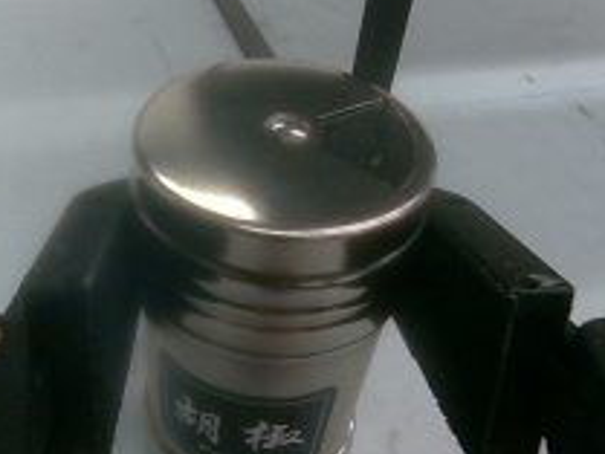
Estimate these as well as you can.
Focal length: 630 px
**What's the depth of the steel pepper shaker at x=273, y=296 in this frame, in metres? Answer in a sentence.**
Seen from the camera, the steel pepper shaker at x=273, y=296 lies at a depth of 0.071 metres.

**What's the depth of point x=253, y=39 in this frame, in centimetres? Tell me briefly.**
Point x=253, y=39 is at a depth of 27.3 centimetres.

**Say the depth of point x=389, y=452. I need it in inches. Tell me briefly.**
The camera is separated from point x=389, y=452 by 5.6 inches.

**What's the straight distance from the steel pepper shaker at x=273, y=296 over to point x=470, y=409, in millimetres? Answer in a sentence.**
Measured point to point, the steel pepper shaker at x=273, y=296 and point x=470, y=409 are 30 millimetres apart.

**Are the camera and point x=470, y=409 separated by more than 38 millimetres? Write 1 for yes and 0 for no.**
1

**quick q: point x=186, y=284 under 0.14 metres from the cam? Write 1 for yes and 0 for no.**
1

